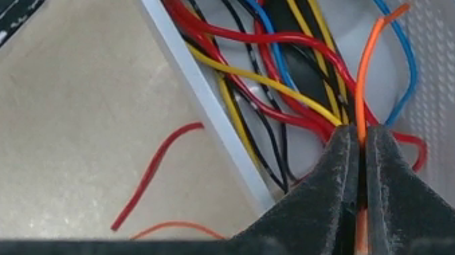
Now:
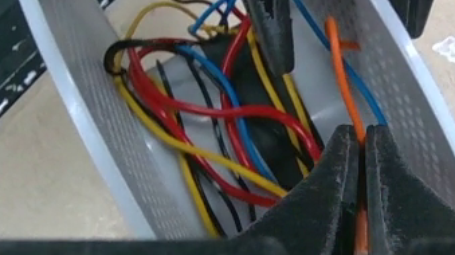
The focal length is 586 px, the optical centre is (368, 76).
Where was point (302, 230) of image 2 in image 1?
on the gripper
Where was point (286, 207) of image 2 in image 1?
on the gripper
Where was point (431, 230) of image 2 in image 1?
on the gripper
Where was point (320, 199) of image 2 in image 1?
on the gripper
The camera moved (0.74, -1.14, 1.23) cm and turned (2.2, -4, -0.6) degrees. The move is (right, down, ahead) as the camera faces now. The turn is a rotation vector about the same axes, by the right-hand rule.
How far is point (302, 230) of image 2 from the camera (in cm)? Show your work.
Match in image 1: it moves with the camera, so can't triangulate
Depth ~ 8.1 cm
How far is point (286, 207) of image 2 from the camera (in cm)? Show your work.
Match in image 1: it moves with the camera, so can't triangulate
Depth ~ 9.1 cm
